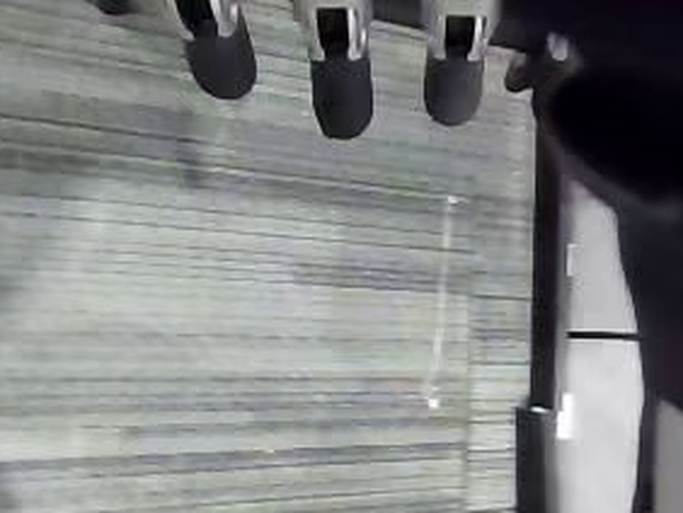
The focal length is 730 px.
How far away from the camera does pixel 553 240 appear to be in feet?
2.17

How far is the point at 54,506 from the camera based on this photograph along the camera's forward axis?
54.1 cm

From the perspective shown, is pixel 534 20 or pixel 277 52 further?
pixel 277 52

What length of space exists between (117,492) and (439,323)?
0.893 feet

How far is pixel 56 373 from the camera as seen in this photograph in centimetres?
53.7

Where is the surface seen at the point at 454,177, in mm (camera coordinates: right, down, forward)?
(99, -68, 630)

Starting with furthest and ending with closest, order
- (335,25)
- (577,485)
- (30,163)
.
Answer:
(577,485), (30,163), (335,25)

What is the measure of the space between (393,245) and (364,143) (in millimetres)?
88

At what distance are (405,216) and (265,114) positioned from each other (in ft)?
0.47

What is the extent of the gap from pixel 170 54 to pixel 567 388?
0.44 m

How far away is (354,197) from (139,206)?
16.4cm

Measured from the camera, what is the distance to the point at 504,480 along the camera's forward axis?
64.0cm

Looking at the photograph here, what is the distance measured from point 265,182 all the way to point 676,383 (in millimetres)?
513

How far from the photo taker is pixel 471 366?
0.63m

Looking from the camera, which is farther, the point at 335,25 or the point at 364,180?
the point at 364,180

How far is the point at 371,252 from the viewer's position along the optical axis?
23.83 inches

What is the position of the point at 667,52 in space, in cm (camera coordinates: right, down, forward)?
(2.8, -1.7, 5.9)

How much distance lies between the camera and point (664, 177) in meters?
0.07

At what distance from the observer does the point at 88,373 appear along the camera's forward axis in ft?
1.78

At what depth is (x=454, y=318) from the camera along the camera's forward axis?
62.7 cm

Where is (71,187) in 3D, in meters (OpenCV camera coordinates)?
(-0.184, -0.048, 0.533)

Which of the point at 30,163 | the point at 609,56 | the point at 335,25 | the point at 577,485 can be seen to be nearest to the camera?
the point at 609,56
